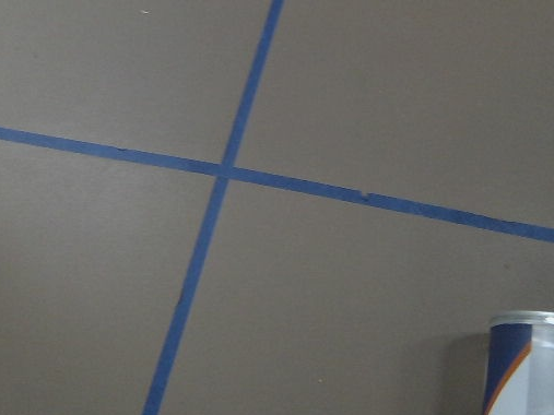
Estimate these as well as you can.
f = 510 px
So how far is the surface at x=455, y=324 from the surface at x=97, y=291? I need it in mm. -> 239
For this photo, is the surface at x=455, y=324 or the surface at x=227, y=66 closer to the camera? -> surface at x=455, y=324
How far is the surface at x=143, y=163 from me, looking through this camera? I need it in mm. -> 382
